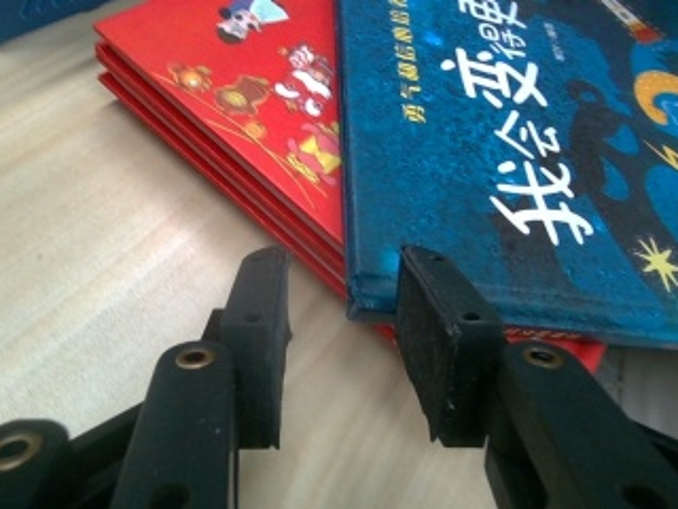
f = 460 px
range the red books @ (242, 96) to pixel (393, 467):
117 mm
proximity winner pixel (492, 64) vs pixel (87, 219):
pixel (87, 219)
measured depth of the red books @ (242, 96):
140 mm
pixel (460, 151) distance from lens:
128 mm
